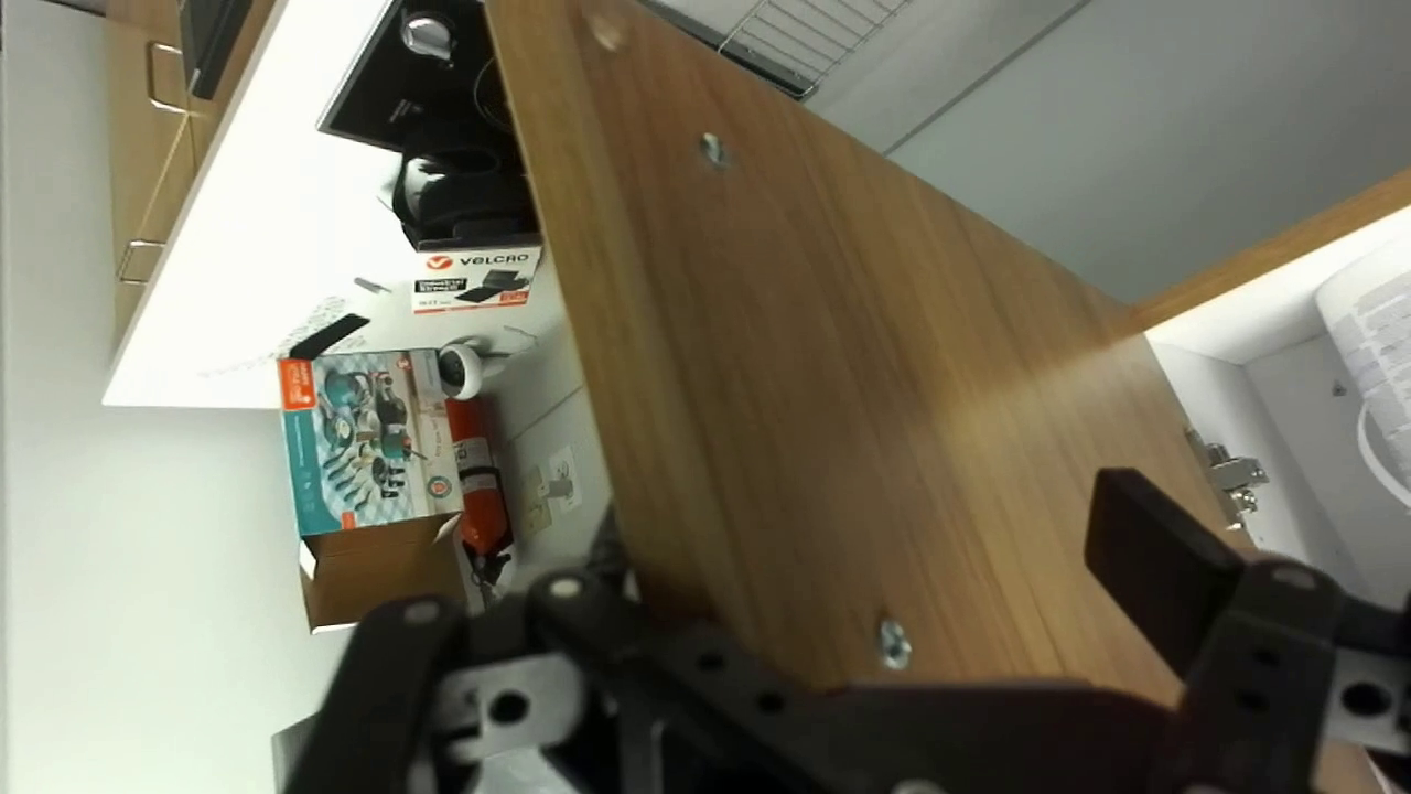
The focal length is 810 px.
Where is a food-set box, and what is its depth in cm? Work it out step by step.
Position in the image: (375, 426)
Opposite edges: (294, 496), (460, 476)
Apparent size = √((460 - 294)² + (496 - 476)²) = 167 px
True size ≈ 23.3 cm
Distance from the camera = focal length × true size / apparent size = 810 × 23.3 / 167 = 113.0 cm
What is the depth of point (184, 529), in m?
1.292
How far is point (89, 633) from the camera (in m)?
1.167
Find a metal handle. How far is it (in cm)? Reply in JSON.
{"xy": [154, 45], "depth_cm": 112.8}
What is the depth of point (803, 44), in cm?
95.1
